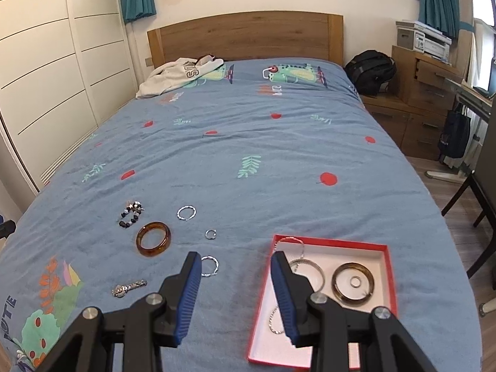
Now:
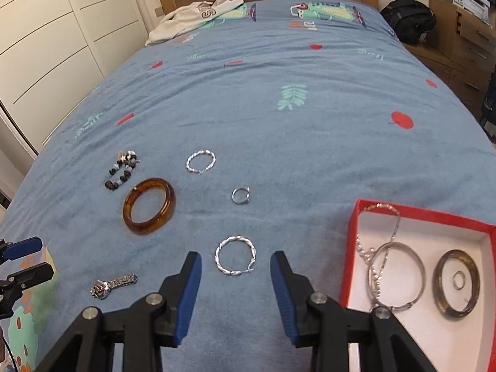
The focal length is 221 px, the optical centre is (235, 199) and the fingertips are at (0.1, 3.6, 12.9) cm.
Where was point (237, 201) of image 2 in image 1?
[208, 237]
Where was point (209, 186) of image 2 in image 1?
[191, 228]
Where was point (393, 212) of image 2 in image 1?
[298, 241]
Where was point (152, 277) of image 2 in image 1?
[157, 281]
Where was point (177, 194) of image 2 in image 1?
[172, 232]
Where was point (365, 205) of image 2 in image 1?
[279, 238]
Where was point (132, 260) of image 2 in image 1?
[143, 271]
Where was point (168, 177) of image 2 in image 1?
[166, 222]
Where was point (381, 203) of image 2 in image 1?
[288, 236]
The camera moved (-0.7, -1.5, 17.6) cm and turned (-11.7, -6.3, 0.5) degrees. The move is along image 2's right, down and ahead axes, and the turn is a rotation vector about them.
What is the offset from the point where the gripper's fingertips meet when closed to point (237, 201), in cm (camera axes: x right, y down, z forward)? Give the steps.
Match in image 1: (208, 237)
Lens distortion: too large to triangulate
Depth by eye ≈ 24.2 cm
Right of the camera = (x - centre x) · depth / focal length = (237 - 235) · 24.2 / 221 = 0.2 cm
Down from the camera = (y - centre y) · depth / focal length = (201 - 199) · 24.2 / 221 = 0.2 cm
From the fingertips = (right, down, depth) - fingertips = (0.2, 0.2, 24.2) - (0.1, 3.6, 12.9) = (0.1, -3.4, 11.3) cm
Between the fingers? no
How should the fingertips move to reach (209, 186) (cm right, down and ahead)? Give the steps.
Match in image 1: (191, 228)
Lens distortion: small
Without the rotation = (191, 228) rotated by (11.7, 6.3, -0.5) degrees = (216, 183)
Disparity in x = 216 - 209 = 7 px, too small to triangulate
Depth by eye ≈ 26.2 cm
Right of the camera = (x - centre x) · depth / focal length = (209 - 235) · 26.2 / 221 = -3.1 cm
Down from the camera = (y - centre y) · depth / focal length = (186 - 199) · 26.2 / 221 = -1.5 cm
From the fingertips = (right, down, depth) - fingertips = (-3.1, -1.5, 26.2) - (0.1, 3.6, 12.9) = (-3.2, -5.1, 13.3) cm
Between the fingers? no
